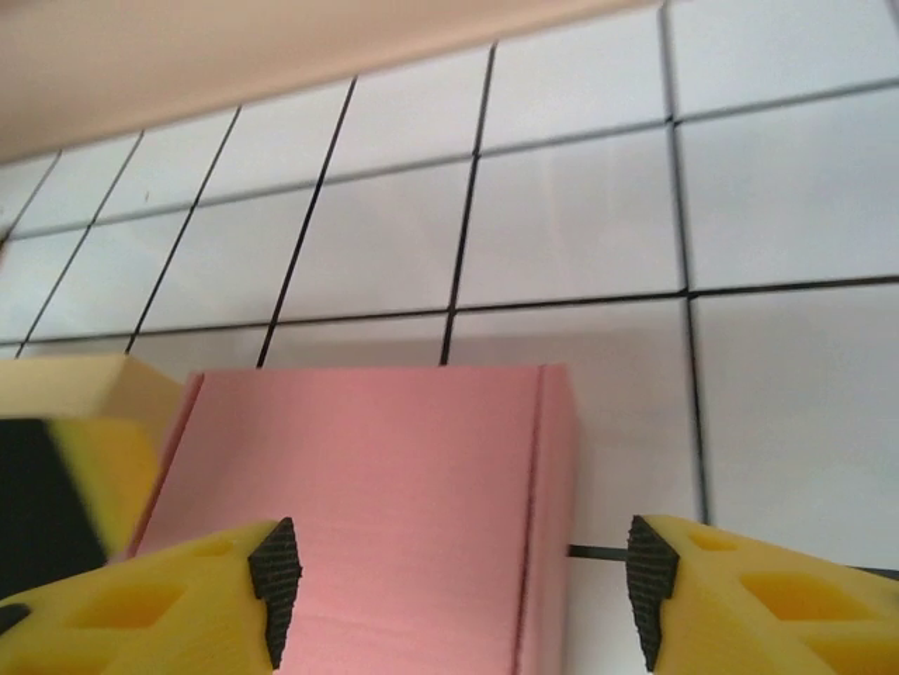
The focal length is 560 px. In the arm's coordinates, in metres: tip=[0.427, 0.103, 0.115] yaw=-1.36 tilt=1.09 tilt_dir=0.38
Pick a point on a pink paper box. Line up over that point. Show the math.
Pink paper box: pixel (423, 481)
Where the gripper would land: (543, 609)
Error right in the image ≈ -0.032 m
Error up in the image ≈ 0.037 m
Image right, in the arm's axes = (cos(yaw), sin(yaw)) = (cos(-1.36), sin(-1.36)) = (0.209, -0.978)
Image up, in the arm's axes = (-sin(yaw), cos(yaw)) = (0.978, 0.209)
Move = error right × image right + error up × image up = -0.032 × (0.209, -0.978) + 0.037 × (0.978, 0.209) = (0.029, 0.039) m
New position = tip + move = (0.427, 0.103) + (0.029, 0.039) = (0.456, 0.142) m
Length of the move = √(0.029² + 0.039²) = 0.049 m
Lined up to begin with (within 0.02 m)? 0.049 ≥ 0.02, so no
